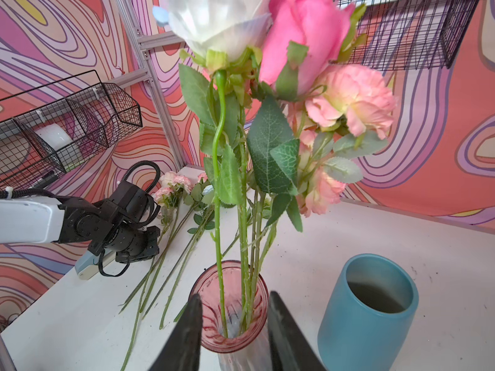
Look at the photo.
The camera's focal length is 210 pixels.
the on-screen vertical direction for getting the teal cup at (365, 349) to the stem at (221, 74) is up
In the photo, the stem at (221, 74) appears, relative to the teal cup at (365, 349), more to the left.
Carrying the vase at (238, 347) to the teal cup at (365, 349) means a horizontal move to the right in the frame.
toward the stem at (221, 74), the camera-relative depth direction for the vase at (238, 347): closer
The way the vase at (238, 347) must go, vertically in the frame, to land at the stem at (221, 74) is up.
